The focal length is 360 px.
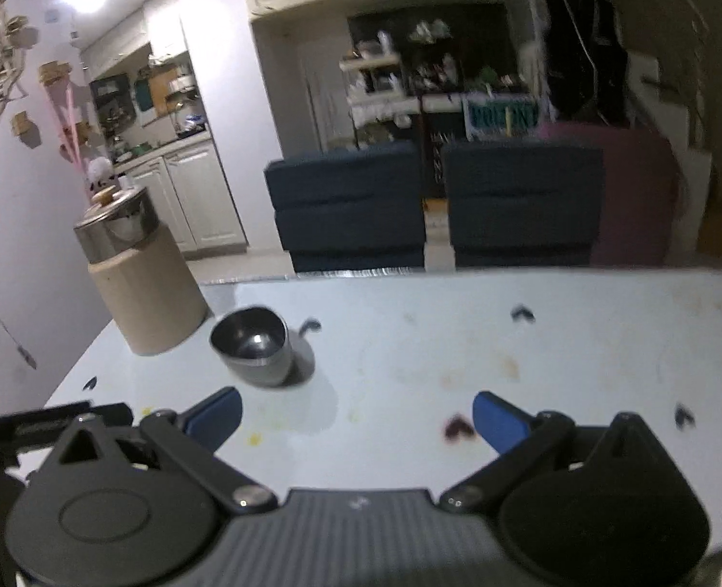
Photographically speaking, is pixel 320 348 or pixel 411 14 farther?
pixel 411 14

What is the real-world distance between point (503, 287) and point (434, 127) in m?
1.453

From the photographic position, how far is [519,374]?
312 millimetres

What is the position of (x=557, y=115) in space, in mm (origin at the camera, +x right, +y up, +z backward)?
(889, 832, -1301)

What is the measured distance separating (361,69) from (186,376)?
174.7cm

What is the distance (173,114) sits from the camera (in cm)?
194.6

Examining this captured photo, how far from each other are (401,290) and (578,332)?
0.226 m

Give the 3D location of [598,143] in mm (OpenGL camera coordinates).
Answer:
(1022, 674, -1198)

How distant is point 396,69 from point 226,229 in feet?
4.764

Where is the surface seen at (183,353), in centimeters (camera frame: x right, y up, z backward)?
(-24.0, -7.8, -43.1)

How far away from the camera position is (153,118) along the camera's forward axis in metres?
2.190

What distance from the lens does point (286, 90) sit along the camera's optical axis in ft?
5.747

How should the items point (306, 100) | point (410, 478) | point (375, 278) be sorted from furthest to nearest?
point (306, 100), point (375, 278), point (410, 478)

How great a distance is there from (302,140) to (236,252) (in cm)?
87.7

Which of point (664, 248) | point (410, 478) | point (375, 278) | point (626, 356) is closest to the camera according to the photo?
point (410, 478)

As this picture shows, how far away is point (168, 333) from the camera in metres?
0.430

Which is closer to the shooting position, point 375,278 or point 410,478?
point 410,478

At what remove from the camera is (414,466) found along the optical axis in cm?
25.9

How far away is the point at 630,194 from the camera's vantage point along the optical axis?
126.6 cm

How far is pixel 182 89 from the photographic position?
1701 millimetres

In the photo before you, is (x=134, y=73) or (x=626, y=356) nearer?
(x=626, y=356)

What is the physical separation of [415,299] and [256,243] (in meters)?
1.940

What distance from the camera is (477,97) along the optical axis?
56.91 inches
